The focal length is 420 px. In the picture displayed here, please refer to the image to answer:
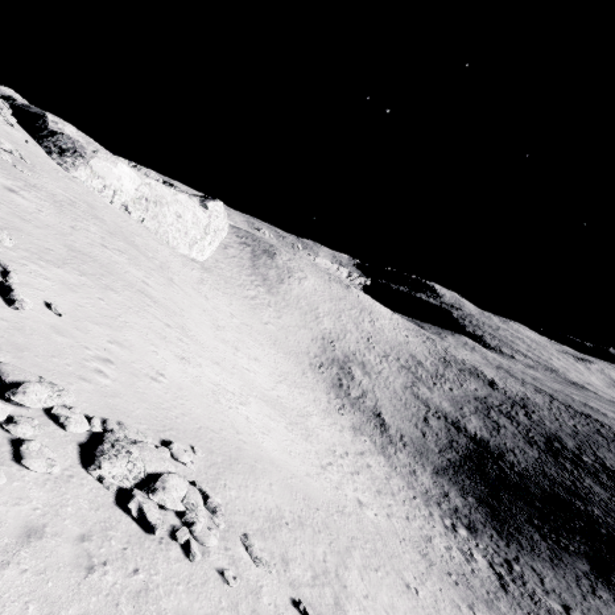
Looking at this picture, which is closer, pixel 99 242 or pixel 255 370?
pixel 99 242

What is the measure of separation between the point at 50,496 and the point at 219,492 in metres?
6.37

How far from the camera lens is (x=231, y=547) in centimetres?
1229

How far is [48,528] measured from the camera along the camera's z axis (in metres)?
8.44

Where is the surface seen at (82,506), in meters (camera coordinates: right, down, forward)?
(-4.68, 4.18, 9.55)

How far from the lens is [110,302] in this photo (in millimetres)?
20706

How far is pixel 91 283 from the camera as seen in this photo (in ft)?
68.7

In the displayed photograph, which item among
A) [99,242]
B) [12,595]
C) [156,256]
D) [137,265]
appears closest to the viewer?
[12,595]

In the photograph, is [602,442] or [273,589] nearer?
[273,589]

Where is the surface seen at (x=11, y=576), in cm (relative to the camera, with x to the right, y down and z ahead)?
(-455, 416, 718)

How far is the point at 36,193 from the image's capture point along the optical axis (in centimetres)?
2635

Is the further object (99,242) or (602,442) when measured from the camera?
(602,442)

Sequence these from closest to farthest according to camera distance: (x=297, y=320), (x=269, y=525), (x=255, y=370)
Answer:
(x=269, y=525) → (x=255, y=370) → (x=297, y=320)

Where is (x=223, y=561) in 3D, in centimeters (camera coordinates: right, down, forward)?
(-211, 659, 1143)

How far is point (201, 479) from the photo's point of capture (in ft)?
47.5

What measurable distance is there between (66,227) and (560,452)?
63549mm

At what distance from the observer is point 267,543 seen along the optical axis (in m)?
14.0

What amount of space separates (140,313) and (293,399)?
19.6 metres

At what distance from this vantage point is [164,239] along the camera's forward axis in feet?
158

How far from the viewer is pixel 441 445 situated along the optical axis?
164 ft

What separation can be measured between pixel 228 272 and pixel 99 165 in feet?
72.3

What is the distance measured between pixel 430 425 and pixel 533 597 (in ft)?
88.9

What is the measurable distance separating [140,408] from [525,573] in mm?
30525
